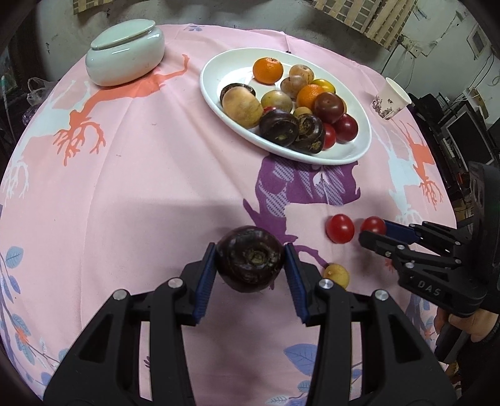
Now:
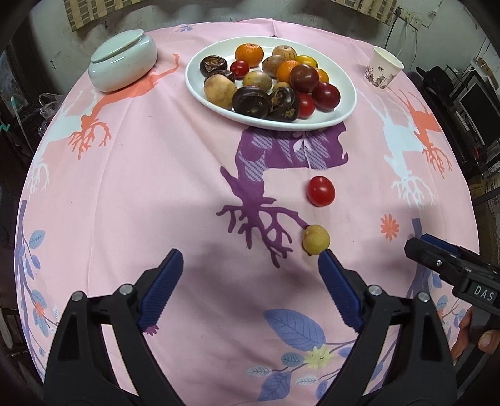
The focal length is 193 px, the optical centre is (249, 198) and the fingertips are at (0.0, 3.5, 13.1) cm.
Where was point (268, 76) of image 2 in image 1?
[288, 98]
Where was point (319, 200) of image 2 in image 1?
[340, 238]
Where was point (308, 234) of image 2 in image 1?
[331, 274]
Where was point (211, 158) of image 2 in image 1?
[231, 186]
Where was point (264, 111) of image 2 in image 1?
[291, 140]
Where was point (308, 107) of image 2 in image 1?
[330, 138]
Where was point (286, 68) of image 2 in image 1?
[309, 93]
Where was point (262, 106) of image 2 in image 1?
[292, 134]
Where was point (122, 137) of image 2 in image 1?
[120, 146]
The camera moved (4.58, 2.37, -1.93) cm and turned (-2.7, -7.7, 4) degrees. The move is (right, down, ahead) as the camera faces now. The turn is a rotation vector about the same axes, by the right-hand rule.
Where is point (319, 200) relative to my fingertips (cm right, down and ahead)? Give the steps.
In image 1: (340, 238)
Lens distortion: too large to triangulate
Estimated depth ≈ 17.6 cm
Right of the camera ≈ 6.7 cm
Down from the camera ≈ 0.2 cm
From the fingertips = (right, down, depth) - fingertips = (6.7, 0.2, 17.6) - (0.0, 3.5, 13.1) = (6.7, -3.3, 4.5) cm
Between the fingers? no
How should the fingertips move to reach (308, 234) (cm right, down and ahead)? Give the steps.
In image 1: (331, 274)
Lens distortion: too large to triangulate
Estimated depth ≈ 16.4 cm
Right of the camera ≈ 5.3 cm
Down from the camera ≈ 3.2 cm
From the fingertips = (right, down, depth) - fingertips = (5.3, 3.2, 16.4) - (0.0, 3.5, 13.1) = (5.3, -0.3, 3.3) cm
Between the fingers? no
